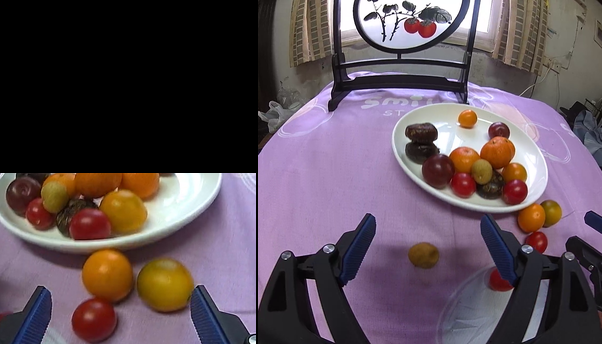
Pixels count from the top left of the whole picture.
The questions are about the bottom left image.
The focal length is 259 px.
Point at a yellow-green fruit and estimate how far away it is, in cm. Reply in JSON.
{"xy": [164, 284], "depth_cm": 16.5}
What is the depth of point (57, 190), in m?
0.220
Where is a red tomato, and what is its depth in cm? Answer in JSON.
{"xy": [94, 319], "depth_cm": 15.6}
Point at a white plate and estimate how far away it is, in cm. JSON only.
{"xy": [198, 173], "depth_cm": 28.1}
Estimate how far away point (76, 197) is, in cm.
24.5
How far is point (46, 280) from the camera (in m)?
0.209
